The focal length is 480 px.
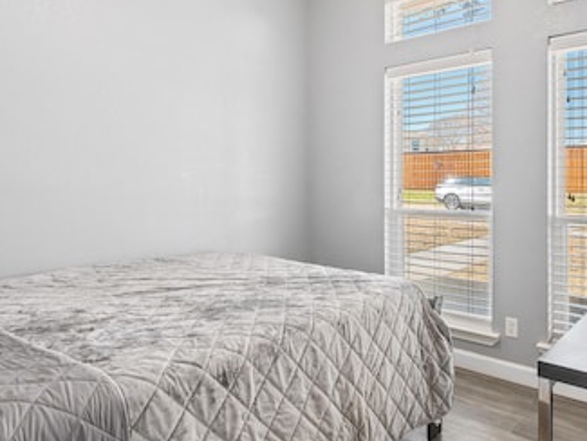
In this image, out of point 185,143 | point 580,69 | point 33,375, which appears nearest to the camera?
point 33,375

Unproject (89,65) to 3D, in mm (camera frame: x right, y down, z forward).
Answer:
(-1068, -825, 2485)

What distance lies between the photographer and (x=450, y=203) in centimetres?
303

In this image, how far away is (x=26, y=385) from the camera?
1.08m

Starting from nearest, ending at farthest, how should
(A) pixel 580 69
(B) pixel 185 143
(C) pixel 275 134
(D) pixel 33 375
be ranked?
(D) pixel 33 375
(A) pixel 580 69
(B) pixel 185 143
(C) pixel 275 134

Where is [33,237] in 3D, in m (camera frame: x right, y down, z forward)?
(-1.25, 0.07, 2.37)

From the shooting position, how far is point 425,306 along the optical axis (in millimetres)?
2113

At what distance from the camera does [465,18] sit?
2836 mm

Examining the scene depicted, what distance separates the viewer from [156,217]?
285 cm

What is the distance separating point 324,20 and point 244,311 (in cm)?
265

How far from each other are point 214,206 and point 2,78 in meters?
1.37

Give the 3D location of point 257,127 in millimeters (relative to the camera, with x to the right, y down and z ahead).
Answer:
(-250, -681, 3368)

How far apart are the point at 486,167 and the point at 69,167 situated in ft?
7.69

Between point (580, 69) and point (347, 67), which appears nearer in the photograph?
point (580, 69)

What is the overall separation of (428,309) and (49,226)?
1864mm

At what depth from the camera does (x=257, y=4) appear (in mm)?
3280

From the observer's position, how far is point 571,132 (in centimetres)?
250

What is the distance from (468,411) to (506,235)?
982 mm

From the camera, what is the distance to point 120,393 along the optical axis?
1133 millimetres

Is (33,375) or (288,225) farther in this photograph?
(288,225)

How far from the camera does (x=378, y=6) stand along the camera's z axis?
10.5 ft

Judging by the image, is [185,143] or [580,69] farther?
[185,143]

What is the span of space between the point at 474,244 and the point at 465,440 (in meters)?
1.18
